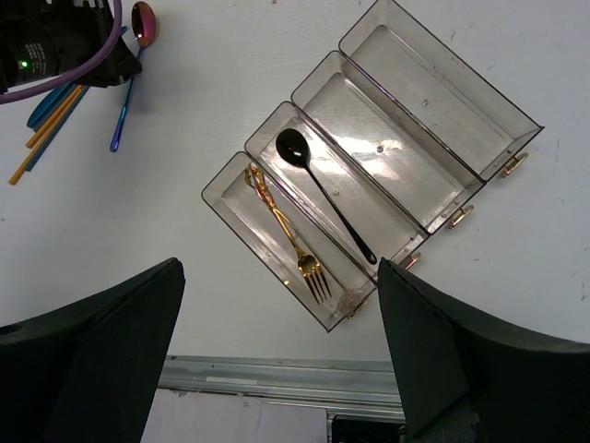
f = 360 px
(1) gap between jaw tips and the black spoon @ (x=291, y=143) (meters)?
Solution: 0.351 m
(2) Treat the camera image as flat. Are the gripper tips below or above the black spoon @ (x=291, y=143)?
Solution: below
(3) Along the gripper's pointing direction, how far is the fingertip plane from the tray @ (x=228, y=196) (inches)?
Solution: 10.5 in
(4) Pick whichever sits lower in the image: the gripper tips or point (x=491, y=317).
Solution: point (x=491, y=317)
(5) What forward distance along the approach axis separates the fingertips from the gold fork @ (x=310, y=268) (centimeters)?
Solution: 17.7 cm
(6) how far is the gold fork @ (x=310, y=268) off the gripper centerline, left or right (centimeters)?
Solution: 2.5 cm to the right
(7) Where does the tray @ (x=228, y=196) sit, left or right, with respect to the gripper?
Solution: left
